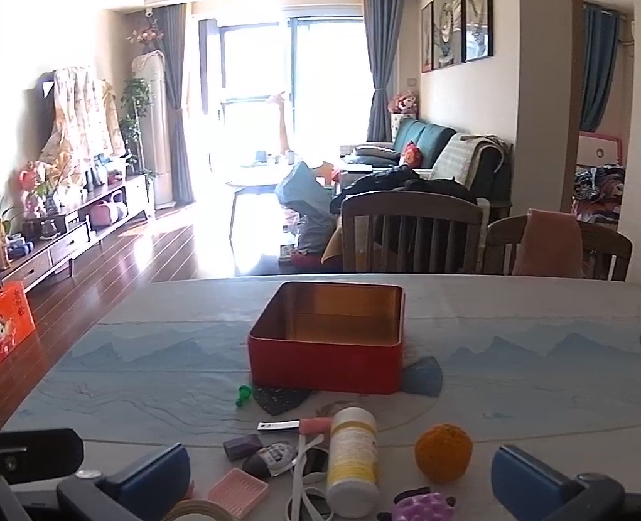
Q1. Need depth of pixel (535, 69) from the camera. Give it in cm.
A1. ~198.1 centimeters.

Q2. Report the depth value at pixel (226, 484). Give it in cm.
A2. ~37.8 centimeters.

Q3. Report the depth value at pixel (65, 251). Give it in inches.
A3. ~116.9 inches.

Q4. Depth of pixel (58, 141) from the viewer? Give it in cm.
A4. ~313.7 centimeters.

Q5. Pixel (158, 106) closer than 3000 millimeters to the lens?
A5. No.

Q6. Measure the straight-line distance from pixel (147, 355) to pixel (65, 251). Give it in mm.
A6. ~2835 millimeters.

